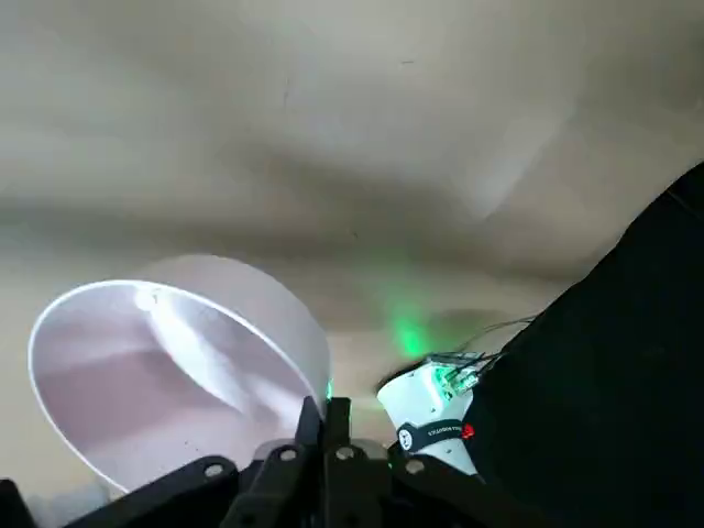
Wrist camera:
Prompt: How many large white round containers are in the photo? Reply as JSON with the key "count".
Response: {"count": 1}

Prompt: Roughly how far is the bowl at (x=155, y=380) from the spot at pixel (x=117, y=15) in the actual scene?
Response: 242 mm

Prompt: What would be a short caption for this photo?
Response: White round container beside a robot gripper

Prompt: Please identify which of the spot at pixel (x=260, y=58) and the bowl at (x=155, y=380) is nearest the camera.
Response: the bowl at (x=155, y=380)

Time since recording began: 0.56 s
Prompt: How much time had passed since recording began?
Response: 0.56 s had passed since recording began.

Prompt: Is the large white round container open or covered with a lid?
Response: It is open, with no lid on it.

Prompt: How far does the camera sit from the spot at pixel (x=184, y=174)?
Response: 384 mm

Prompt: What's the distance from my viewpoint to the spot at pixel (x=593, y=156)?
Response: 538 mm

